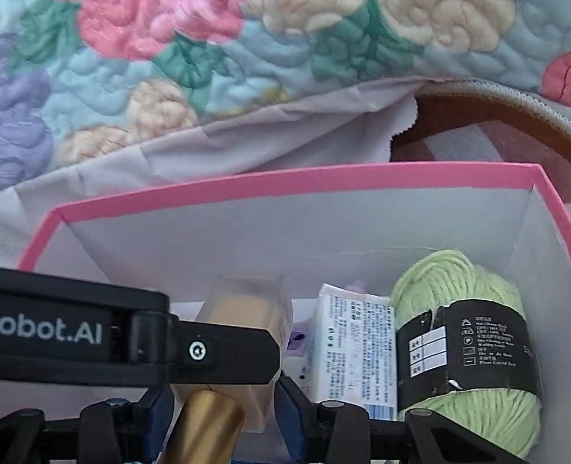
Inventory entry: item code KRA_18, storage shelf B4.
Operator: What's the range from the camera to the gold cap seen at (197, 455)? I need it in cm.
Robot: 10.4 cm, roughly.
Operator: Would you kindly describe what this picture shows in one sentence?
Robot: A black gripper reaches into a white box with a pink rim that holds several items, with a floral quilted fabric behind it.
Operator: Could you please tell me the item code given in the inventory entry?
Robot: The item code is KRA_18.
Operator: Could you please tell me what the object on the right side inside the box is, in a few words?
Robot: Light green yarn with a black label
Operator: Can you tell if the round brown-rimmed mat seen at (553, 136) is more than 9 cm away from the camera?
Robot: yes
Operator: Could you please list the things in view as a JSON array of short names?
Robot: ["black gripper", "white box with pink rim", "green yarn", "white printed packet", "translucent object", "gold cylindrical object", "floral quilted fabric"]
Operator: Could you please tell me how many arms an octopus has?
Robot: An octopus has eight arms.
